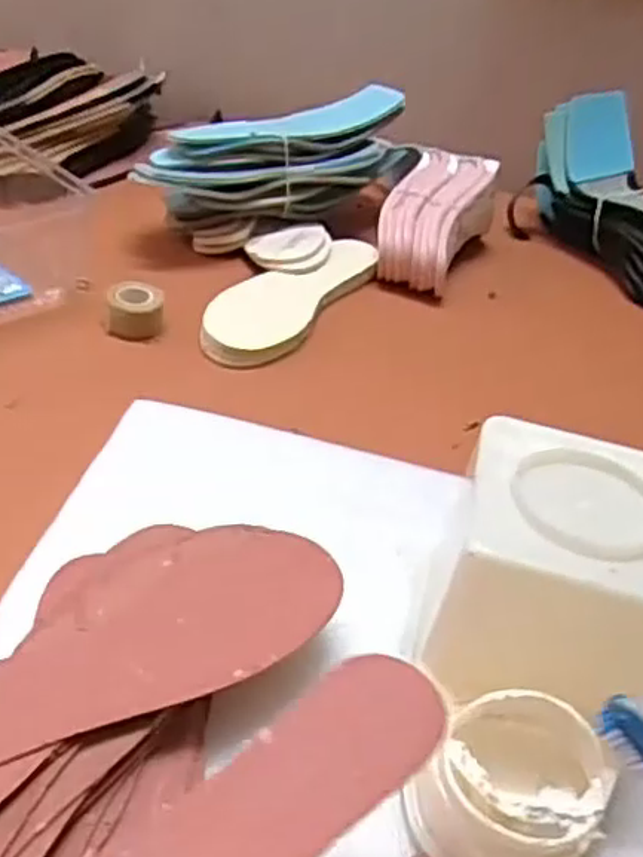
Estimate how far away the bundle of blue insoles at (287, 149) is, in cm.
85.0
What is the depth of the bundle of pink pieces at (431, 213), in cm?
84.2
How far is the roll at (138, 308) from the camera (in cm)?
72.3
